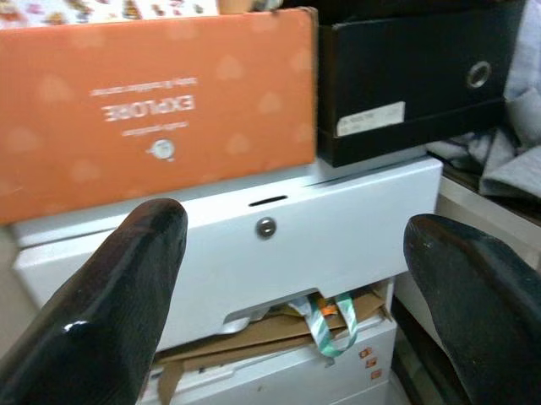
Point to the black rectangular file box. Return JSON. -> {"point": [414, 76]}
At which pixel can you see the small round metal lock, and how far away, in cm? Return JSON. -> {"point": [266, 226], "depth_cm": 32.3}
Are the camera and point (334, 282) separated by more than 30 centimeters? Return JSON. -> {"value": true}
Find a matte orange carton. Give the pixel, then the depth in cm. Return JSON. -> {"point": [161, 101], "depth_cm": 25.5}
